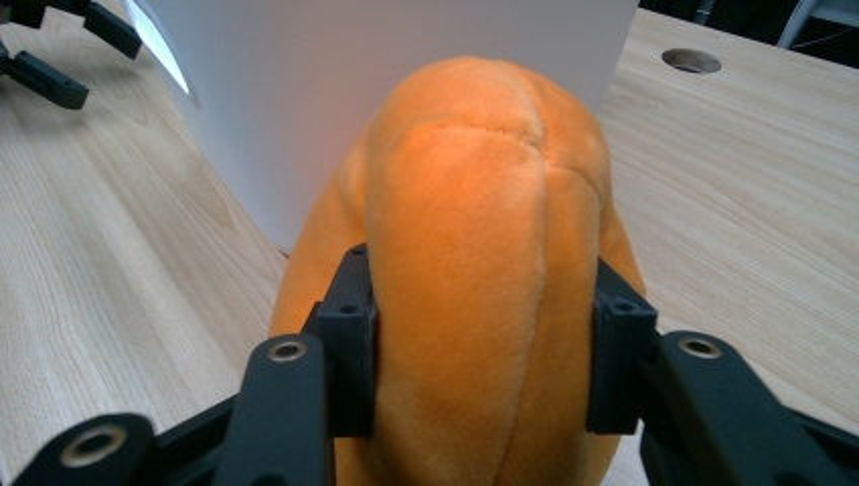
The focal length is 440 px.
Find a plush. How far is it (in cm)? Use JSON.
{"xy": [469, 187], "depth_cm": 6.8}
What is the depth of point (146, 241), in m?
0.24
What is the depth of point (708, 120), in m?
0.32
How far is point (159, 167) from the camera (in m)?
0.28
